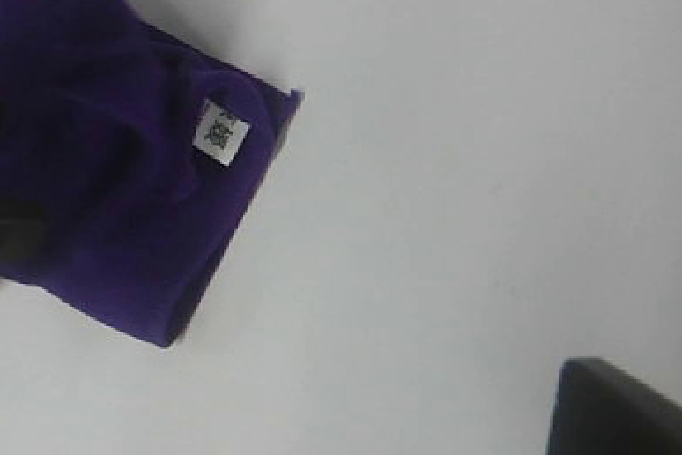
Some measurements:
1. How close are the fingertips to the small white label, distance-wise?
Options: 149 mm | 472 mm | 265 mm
265 mm
